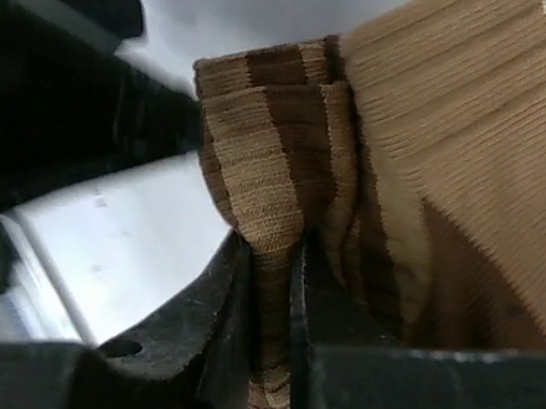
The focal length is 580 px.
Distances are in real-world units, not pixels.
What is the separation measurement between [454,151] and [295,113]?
0.04 m

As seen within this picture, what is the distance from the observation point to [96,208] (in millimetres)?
256

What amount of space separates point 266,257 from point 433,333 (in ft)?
0.14

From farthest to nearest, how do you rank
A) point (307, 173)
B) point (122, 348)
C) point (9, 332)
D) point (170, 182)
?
1. point (9, 332)
2. point (170, 182)
3. point (307, 173)
4. point (122, 348)

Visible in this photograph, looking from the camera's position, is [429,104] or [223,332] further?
[429,104]

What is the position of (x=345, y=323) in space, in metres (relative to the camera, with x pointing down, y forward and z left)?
(0.017, 0.085, -0.011)

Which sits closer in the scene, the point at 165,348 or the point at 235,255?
the point at 165,348

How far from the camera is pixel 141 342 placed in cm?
7.7

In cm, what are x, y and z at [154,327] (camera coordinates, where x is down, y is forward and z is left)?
(1.8, 8.5, 1.7)

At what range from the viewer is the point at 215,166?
0.13 metres

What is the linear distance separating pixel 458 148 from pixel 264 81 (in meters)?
0.04

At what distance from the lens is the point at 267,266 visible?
0.12m

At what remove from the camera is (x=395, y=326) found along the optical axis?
13.5cm

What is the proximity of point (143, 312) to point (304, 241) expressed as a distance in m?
0.14

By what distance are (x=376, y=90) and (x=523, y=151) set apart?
33 millimetres

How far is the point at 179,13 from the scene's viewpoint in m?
0.17

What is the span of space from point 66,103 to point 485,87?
75 mm

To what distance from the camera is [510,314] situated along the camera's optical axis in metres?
0.11

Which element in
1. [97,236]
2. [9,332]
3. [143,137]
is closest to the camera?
[143,137]

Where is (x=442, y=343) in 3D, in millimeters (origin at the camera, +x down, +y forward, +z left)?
(31, 127, -37)

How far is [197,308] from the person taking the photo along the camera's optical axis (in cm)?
9.2

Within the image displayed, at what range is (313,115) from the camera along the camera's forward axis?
0.413 feet

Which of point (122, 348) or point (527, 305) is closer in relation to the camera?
point (122, 348)
